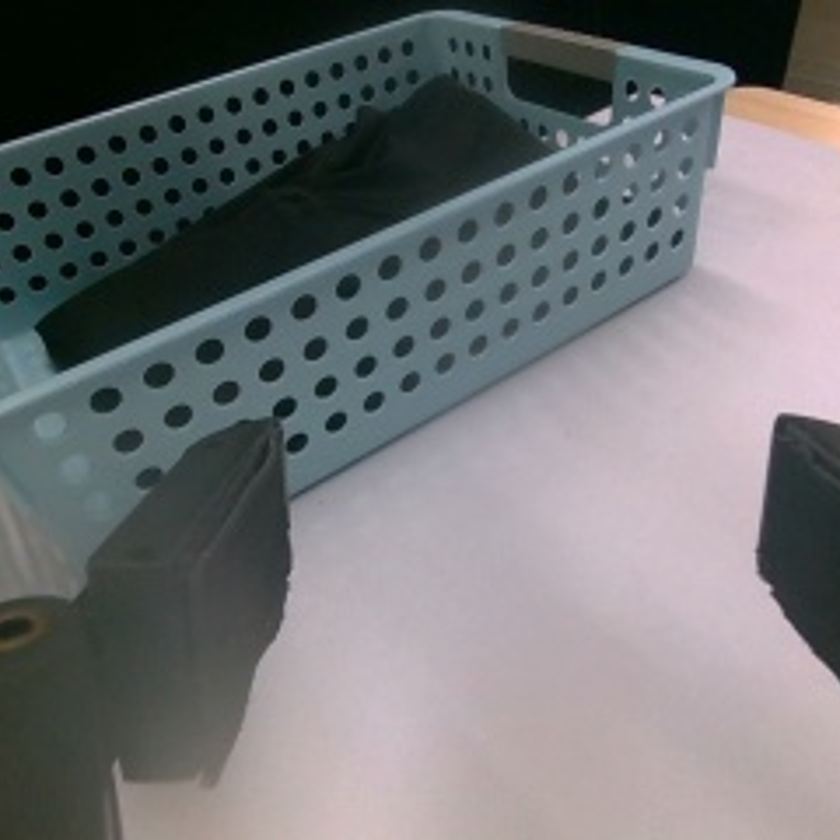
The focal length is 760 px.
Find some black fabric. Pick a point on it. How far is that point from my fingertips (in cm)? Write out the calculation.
Where the fingertips would meet: at (517, 463), depth ≈ 11.2 cm
Black fabric: at (418, 152), depth ≈ 38.3 cm
Ahead = object depth - fingertip depth = 38.3 - 11.2 = 27.1 cm
Right of the fingertips ≈ -2.8 cm
Down from the fingertips ≈ -14.1 cm
Total distance = sqrt(ahead^2 + right^2 + down^2) = sqrt(27.1^2 + (-2.8)^2 + (-14.1)^2) = 30.7 cm
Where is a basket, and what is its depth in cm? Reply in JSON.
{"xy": [393, 323], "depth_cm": 24.5}
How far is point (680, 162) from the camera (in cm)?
29.5
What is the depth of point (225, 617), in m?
0.072
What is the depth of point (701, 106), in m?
0.278
